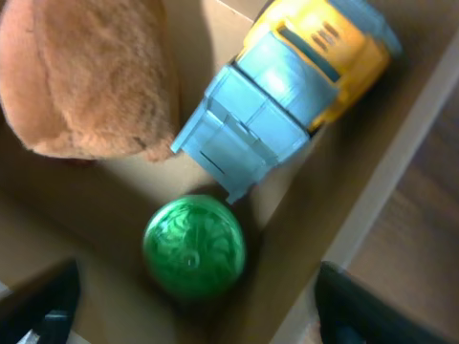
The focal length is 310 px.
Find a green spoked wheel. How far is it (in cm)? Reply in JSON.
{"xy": [194, 253], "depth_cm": 15.4}
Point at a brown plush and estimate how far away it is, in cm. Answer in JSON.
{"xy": [86, 75], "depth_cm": 12.5}
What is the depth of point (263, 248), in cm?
17.6
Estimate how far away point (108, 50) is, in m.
0.127
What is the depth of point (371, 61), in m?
0.121
